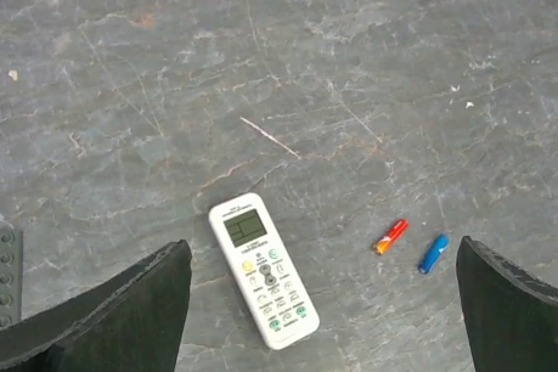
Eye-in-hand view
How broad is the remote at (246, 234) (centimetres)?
4.9 centimetres.
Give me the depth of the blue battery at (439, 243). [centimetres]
51.1 centimetres.
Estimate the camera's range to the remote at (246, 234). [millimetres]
448 millimetres.
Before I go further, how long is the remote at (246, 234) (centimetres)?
13.0 centimetres.
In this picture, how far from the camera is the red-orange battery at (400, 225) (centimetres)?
50.4 centimetres.
